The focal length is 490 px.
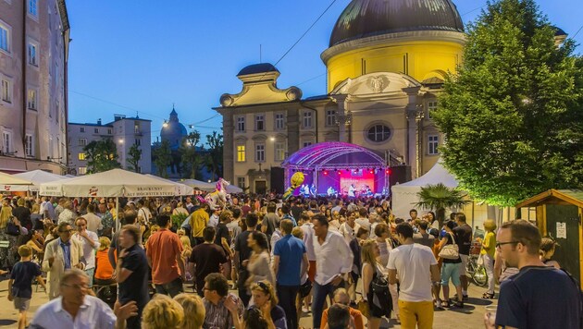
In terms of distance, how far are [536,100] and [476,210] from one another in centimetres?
754

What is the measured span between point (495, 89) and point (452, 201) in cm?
488

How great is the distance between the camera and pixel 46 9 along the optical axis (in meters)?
32.2

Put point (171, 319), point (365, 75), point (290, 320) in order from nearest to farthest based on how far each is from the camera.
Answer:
point (171, 319)
point (290, 320)
point (365, 75)

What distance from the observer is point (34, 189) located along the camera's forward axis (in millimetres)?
17703

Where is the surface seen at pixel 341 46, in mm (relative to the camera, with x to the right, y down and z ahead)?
(4686, -10963, 45812)

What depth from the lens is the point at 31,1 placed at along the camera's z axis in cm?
2945

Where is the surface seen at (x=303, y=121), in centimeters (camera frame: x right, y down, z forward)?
(115, -396, 4534)

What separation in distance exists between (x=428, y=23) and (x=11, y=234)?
39060mm

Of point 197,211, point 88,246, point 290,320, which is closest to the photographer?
point 290,320

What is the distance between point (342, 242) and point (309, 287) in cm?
132

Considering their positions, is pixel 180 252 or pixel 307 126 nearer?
pixel 180 252

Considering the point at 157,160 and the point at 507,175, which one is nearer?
the point at 507,175

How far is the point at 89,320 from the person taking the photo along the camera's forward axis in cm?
427

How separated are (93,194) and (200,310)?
30.2 ft

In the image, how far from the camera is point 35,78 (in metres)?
30.0

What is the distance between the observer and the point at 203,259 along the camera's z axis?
7602 mm

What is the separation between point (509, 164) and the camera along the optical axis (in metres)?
15.2

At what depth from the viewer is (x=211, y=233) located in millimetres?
7953

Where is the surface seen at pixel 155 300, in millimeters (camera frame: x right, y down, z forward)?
(-1040, 1047, 3781)

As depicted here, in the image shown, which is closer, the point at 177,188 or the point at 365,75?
the point at 177,188

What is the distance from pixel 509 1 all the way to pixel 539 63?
2373 mm

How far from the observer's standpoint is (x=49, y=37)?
33125 mm
